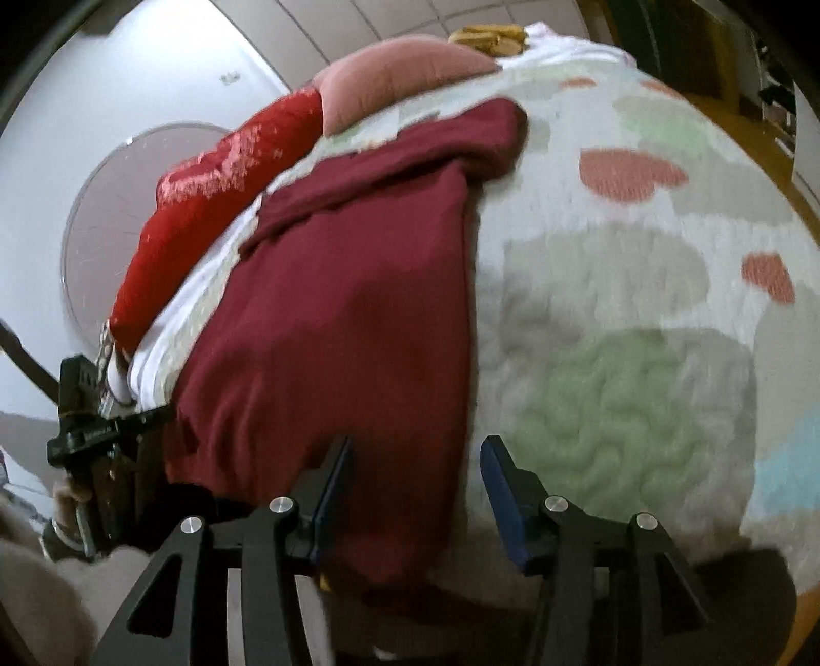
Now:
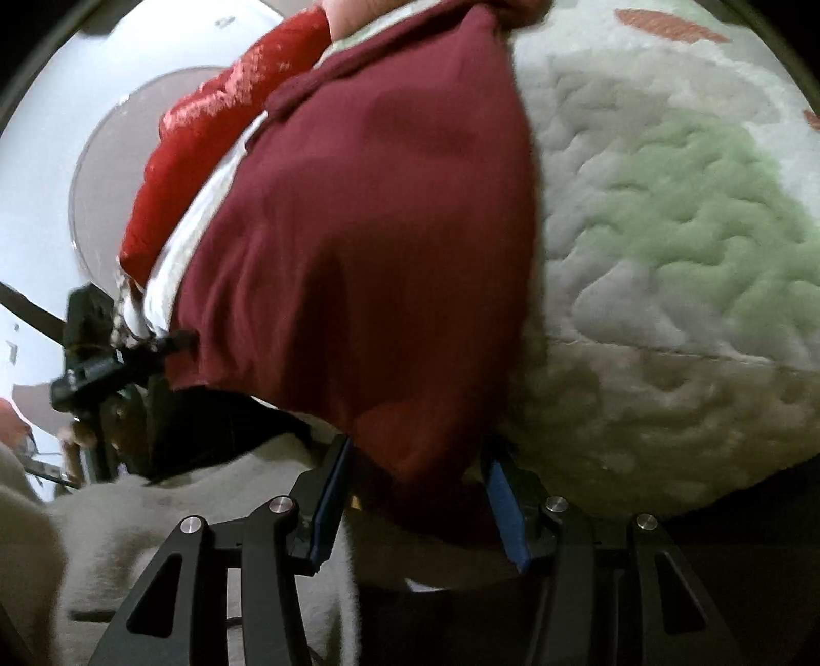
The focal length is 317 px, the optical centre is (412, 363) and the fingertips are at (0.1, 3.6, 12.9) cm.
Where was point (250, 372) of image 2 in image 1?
[251, 490]
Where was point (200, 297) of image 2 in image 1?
[204, 414]
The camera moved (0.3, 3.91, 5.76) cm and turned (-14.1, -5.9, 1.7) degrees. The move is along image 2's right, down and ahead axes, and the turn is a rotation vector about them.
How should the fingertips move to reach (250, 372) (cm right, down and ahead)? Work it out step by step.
In image 1: (251, 490)
Lens distortion: too large to triangulate
Depth: about 16.5 cm
Right of the camera: about -9.3 cm
Down from the camera: about 0.5 cm
Offset = (right, down, depth) - fingertips = (-9.3, 0.5, 16.5) - (0.1, 3.6, 12.9) = (-9.4, -3.1, 3.6) cm
If I closed now, would that point be between the fingertips? no
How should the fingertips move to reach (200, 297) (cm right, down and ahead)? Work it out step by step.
In image 1: (204, 414)
Lens distortion: noticeable, but triangulation still works here
Without the rotation = (204, 414) rotated by (14.1, 5.9, -1.7) degrees = (250, 340)
Parallax in x = 250 - 200 = 50 px
Pixels from centre = 250 - 412 = -162 px
Depth = (focal length * move right - pixels from centre * move ahead) / parallax = (317 * 0.3 - (-162) * 5.76) / 50 = (95.1 - (-933.12)) / 50 = 1028.22 / 50 = 20.6 cm
Right of the camera: about -16.7 cm
Down from the camera: about -5.2 cm
Offset = (right, down, depth) - fingertips = (-16.7, -5.2, 20.6) - (0.1, 3.6, 12.9) = (-16.8, -8.8, 7.7) cm
If I closed now, would that point be between the fingertips? no
